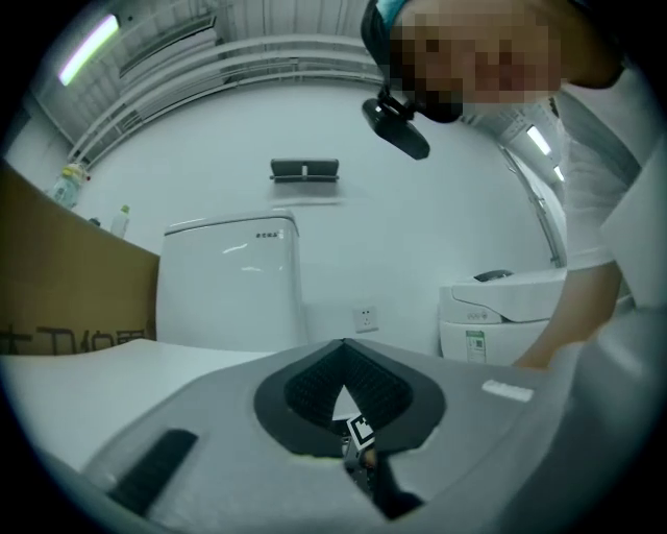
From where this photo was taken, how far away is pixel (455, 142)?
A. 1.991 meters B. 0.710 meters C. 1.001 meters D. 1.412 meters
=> C
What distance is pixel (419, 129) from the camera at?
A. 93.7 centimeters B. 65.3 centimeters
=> A
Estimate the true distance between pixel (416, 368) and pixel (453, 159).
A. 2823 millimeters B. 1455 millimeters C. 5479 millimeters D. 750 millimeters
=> B
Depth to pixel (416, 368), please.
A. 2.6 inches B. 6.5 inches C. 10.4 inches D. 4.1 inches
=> A
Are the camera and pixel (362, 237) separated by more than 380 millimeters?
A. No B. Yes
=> B
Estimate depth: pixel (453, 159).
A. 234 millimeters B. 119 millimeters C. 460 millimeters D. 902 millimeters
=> D
